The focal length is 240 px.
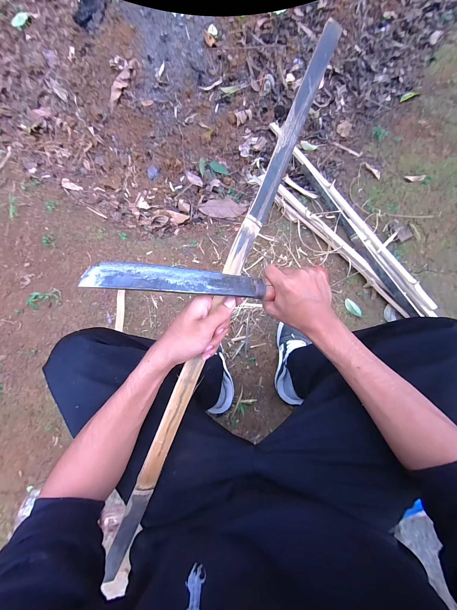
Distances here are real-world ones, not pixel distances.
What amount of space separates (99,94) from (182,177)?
0.548m

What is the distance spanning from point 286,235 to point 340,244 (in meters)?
0.184

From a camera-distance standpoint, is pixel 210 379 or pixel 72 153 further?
pixel 72 153

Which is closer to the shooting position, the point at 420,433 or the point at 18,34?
the point at 420,433

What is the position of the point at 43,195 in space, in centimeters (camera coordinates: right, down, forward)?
(-75.3, -44.5, 96.6)

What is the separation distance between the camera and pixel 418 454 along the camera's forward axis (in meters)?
0.288

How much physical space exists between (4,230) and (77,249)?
29.7cm

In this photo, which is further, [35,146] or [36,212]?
[35,146]

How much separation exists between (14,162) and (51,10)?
2.897 ft

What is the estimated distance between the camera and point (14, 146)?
1051mm

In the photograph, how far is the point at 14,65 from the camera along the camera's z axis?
1131 mm

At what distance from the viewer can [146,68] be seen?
97.8cm

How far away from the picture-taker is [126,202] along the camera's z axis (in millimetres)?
1002

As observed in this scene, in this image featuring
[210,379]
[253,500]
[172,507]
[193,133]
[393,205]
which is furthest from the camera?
[193,133]

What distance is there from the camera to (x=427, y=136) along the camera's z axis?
0.920 meters

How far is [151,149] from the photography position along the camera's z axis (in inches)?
39.25

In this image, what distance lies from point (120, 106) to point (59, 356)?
110.9 centimetres

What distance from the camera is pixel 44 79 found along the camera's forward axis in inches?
43.13

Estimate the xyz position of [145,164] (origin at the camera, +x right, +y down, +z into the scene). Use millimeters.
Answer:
(-349, -596, 1005)

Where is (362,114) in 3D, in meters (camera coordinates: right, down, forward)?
(0.573, -0.814, 1.018)

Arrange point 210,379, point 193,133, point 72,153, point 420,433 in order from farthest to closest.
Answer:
point 72,153, point 193,133, point 210,379, point 420,433

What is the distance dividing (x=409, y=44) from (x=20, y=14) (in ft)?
6.213

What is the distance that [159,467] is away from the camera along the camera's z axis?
0.354 m
